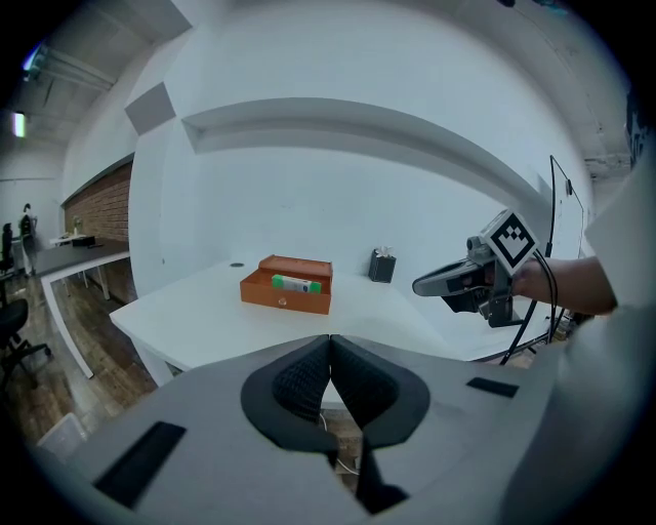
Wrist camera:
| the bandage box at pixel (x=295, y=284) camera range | 39.2 cm |
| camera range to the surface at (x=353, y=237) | 73.8 cm |
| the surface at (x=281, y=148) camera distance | 63.8 cm |
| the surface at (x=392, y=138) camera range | 61.4 cm |
